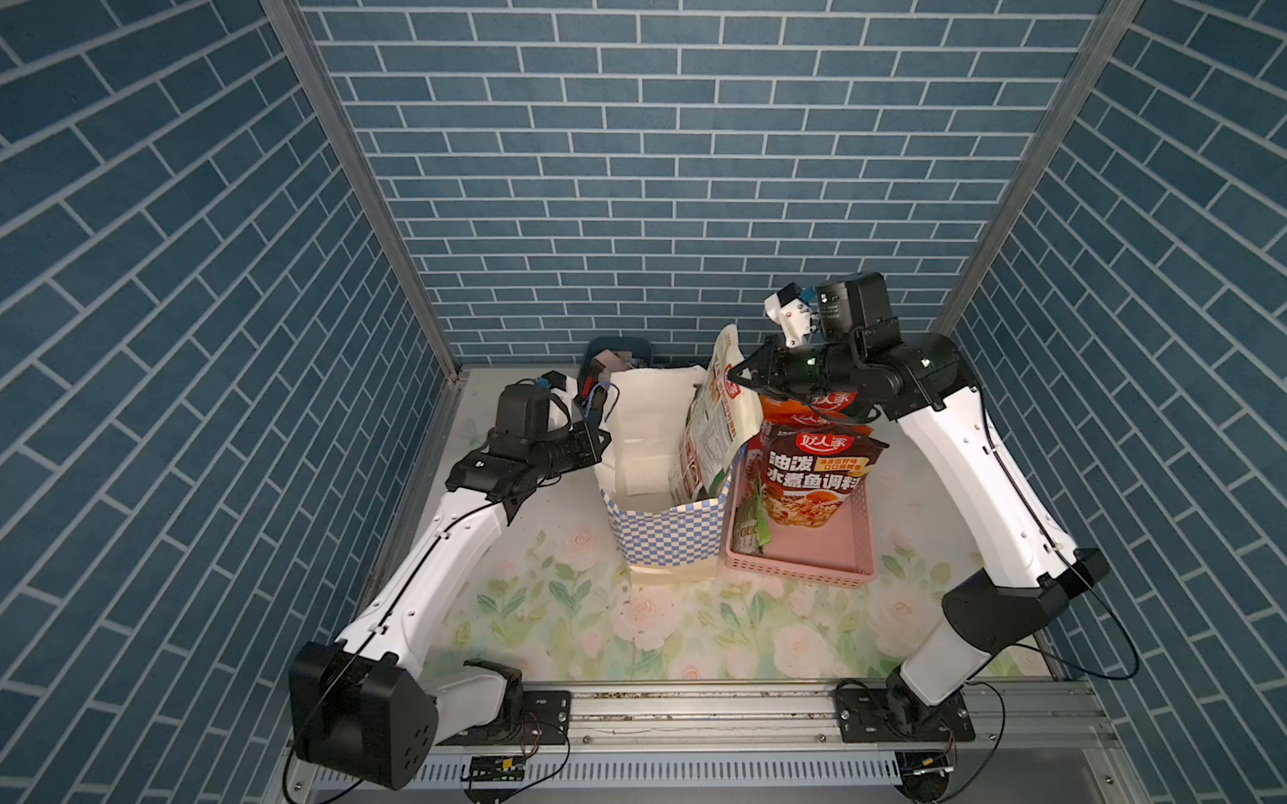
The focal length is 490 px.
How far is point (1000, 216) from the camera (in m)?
0.949
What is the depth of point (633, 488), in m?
1.021
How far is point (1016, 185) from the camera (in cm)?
91.0
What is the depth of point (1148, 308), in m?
0.687
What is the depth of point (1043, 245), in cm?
88.0
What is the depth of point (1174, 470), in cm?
65.8
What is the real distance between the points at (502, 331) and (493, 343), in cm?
4.7
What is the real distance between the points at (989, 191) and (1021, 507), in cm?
77.0
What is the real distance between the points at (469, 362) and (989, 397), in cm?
120.6
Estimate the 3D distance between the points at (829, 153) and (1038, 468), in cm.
68.1
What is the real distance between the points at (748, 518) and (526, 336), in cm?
69.4
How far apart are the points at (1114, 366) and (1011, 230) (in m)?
0.364
